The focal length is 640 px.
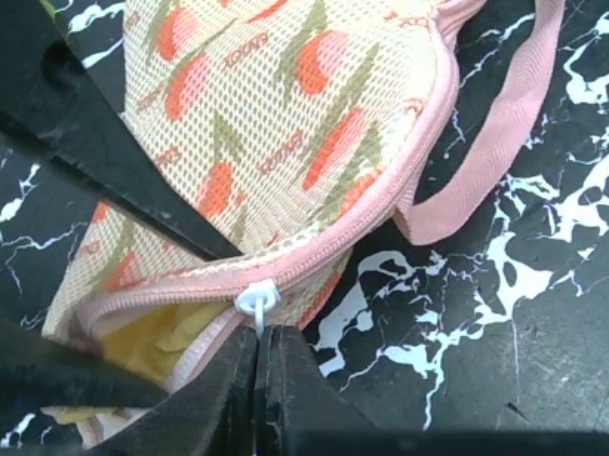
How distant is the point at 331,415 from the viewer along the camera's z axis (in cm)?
8.8

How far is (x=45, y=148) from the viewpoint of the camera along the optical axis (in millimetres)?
117

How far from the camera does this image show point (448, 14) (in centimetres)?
19.7

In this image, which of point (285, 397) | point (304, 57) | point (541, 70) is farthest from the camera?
point (541, 70)

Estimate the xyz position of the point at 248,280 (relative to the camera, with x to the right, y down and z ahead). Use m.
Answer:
(-0.012, 0.012, 0.141)

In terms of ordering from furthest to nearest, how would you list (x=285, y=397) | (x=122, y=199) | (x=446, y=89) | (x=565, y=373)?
(x=565, y=373), (x=446, y=89), (x=122, y=199), (x=285, y=397)

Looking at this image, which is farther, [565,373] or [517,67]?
[517,67]

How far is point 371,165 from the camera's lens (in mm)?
154

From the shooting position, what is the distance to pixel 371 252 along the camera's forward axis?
266 mm

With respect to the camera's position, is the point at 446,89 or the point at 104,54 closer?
the point at 446,89

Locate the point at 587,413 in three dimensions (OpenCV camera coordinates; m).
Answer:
(0.101, 0.066, 0.226)

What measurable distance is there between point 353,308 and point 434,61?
11.9 centimetres

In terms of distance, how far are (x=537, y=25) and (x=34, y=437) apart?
281 millimetres

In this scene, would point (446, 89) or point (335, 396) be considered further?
point (446, 89)

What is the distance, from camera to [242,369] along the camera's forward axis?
0.113 m

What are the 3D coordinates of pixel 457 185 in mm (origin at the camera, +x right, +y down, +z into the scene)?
(61, -17, 259)

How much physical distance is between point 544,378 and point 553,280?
0.037 m

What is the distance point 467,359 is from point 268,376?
152 millimetres

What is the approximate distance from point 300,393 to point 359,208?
0.057 m

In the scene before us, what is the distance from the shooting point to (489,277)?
250 millimetres

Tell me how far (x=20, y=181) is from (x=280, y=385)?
0.273 meters

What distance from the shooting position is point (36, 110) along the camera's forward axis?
0.111 metres

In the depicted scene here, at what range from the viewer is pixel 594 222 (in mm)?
245
